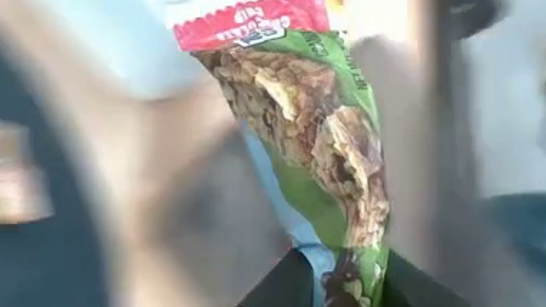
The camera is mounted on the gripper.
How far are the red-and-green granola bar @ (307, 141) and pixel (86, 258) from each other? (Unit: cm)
14.8 centimeters
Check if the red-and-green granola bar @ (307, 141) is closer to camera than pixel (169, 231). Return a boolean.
true
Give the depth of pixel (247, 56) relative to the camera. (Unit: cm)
10.1 centimeters
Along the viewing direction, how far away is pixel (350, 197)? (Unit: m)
0.088 meters
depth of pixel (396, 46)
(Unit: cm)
37.5 centimeters
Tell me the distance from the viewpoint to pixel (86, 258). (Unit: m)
0.202 meters
